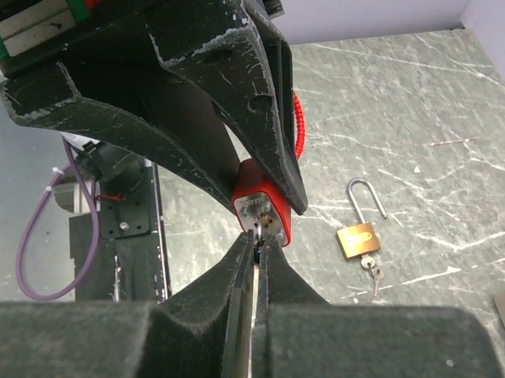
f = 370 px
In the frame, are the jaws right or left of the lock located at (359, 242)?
Left.
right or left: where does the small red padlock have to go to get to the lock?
Right.
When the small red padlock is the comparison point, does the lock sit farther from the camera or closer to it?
Farther.
